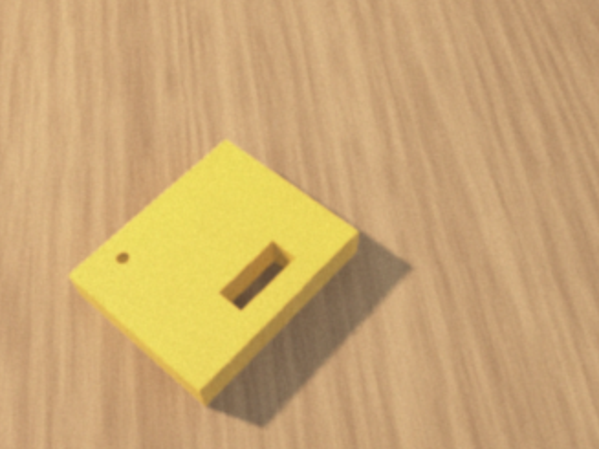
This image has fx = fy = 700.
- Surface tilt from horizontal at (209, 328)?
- 0°.
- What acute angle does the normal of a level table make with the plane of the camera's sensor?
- 56°.
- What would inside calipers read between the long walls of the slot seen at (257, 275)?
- 0.5 inches.
